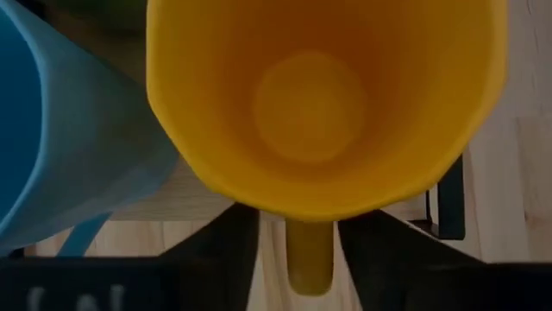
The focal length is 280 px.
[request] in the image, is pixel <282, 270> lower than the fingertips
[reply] Yes.
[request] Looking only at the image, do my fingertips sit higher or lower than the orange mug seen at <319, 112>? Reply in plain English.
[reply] The fingertips are lower in the image.
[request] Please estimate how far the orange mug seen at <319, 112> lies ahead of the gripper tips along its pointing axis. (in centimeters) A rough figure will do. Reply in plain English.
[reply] Along where the gripper points, the separation between its tips and the orange mug seen at <319, 112> is 3 centimeters.
